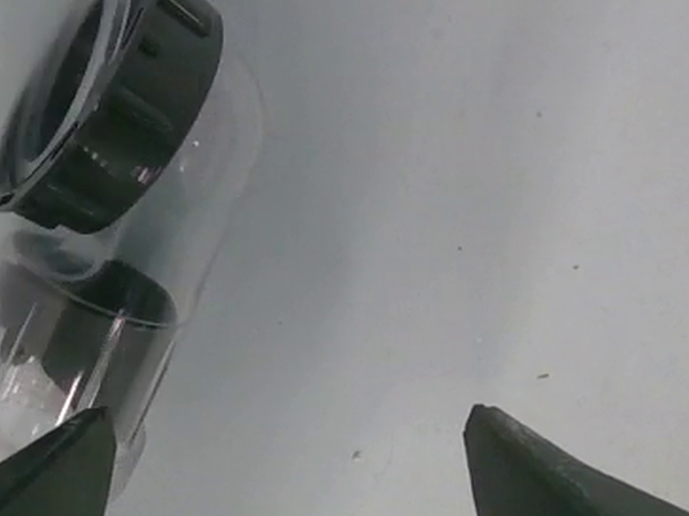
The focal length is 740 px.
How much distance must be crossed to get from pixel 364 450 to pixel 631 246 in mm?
95

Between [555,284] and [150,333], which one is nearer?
[150,333]

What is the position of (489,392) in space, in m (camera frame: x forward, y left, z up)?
(0.216, -0.042, -0.039)

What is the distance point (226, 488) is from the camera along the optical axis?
8.62 inches

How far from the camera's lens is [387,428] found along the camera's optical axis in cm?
21.7

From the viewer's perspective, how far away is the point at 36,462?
10.7cm

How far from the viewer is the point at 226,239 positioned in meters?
0.204

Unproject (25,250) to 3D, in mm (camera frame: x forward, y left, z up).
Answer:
(169, 75, 2)

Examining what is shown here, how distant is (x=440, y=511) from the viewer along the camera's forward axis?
0.223 m

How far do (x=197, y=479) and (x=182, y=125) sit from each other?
0.118 m

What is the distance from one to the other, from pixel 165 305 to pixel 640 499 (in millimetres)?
117

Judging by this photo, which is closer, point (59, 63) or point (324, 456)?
point (59, 63)

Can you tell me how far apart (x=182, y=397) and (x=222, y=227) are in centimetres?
5.2

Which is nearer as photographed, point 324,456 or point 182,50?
point 182,50

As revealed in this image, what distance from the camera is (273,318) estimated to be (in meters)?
0.209

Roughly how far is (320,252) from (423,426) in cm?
6.0

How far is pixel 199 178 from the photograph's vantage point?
200mm

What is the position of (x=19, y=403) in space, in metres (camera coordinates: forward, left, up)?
(0.160, 0.073, -0.033)

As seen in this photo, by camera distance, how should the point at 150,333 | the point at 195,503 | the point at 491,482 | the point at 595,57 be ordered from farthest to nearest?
the point at 195,503
the point at 595,57
the point at 150,333
the point at 491,482

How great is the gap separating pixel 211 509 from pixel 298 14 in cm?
14.5

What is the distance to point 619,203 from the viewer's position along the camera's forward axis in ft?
0.677

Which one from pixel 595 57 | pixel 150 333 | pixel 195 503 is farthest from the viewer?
pixel 195 503

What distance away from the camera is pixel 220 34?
15.5 cm
